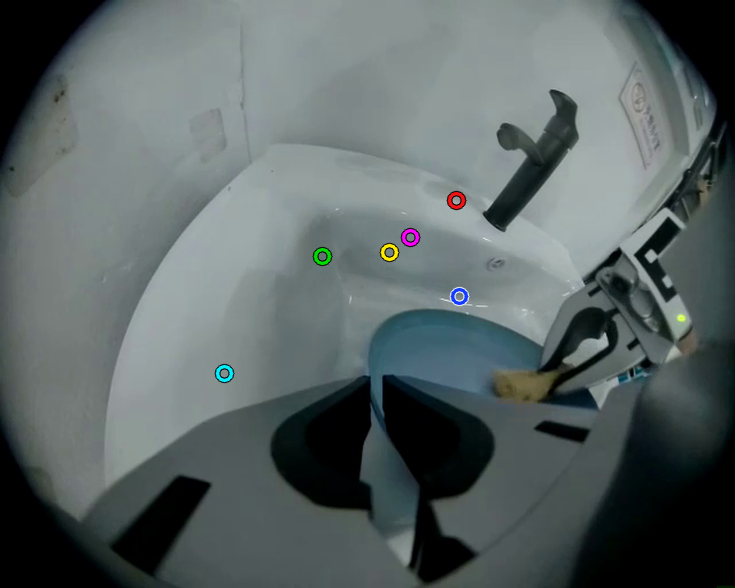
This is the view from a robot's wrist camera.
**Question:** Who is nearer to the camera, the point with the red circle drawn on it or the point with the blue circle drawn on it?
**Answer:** The point with the red circle drawn on it is closer to the camera.

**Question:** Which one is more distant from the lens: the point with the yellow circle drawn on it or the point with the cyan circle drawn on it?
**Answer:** The point with the yellow circle drawn on it is farther.

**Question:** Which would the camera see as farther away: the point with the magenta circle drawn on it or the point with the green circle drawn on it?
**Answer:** It would be the point with the magenta circle drawn on it.

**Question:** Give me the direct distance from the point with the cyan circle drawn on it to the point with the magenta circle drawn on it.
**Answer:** ~207 millimetres

